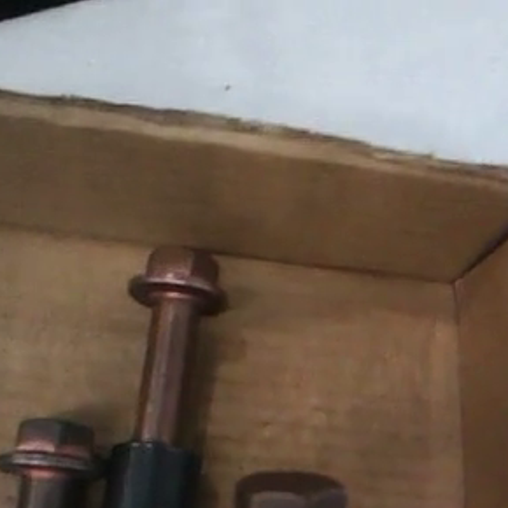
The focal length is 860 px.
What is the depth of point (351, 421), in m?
0.18
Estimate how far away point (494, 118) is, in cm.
21.2
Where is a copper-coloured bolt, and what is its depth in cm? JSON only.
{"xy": [179, 288], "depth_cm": 17.0}
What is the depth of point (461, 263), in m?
0.19
